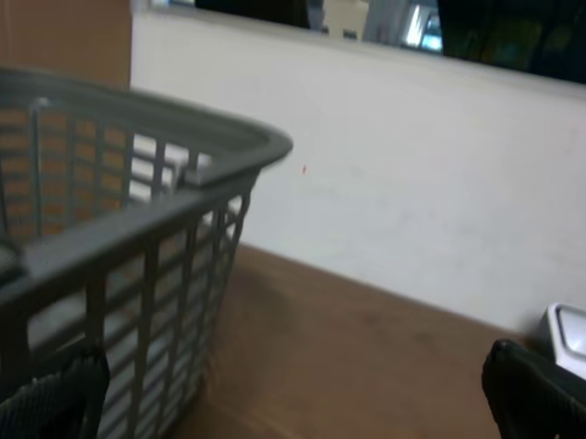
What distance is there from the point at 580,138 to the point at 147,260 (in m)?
0.58

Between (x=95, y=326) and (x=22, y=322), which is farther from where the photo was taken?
(x=95, y=326)

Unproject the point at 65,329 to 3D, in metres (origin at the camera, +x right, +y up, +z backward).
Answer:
(-0.088, -0.043, -0.153)

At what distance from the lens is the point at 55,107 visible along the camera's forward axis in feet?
1.23

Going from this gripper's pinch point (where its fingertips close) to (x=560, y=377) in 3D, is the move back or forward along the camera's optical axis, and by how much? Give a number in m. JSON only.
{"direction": "back", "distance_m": 0.023}

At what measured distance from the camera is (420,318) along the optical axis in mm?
615

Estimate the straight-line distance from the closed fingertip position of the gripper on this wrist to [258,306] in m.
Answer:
0.48

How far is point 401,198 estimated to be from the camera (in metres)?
0.62

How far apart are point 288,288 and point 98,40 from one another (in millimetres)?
481

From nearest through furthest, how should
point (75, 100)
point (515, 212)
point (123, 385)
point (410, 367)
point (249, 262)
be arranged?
1. point (123, 385)
2. point (75, 100)
3. point (410, 367)
4. point (515, 212)
5. point (249, 262)

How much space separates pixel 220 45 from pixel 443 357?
0.58m

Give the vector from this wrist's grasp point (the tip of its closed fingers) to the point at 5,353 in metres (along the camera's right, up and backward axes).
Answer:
(-0.090, -0.008, -0.029)

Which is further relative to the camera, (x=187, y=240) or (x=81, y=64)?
(x=81, y=64)

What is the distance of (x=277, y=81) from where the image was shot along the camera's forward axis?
625 mm

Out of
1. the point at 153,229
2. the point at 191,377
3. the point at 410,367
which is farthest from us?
the point at 410,367

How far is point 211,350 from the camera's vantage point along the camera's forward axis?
18.57 inches

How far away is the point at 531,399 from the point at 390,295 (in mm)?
604

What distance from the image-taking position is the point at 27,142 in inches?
14.89

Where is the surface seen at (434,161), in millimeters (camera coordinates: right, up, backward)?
(211, 87, -592)

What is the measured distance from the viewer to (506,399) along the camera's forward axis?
87 mm

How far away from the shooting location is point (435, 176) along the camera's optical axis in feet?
1.96

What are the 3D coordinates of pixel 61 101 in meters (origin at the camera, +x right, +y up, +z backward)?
(-0.220, 0.112, -0.375)

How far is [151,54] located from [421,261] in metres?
0.57

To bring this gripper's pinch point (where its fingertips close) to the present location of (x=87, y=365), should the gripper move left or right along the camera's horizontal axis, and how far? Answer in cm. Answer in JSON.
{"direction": "left", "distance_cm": 4.6}

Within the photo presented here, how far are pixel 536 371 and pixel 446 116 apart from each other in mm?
551

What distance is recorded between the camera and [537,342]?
1.902 ft

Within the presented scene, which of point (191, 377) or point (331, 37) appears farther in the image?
point (331, 37)
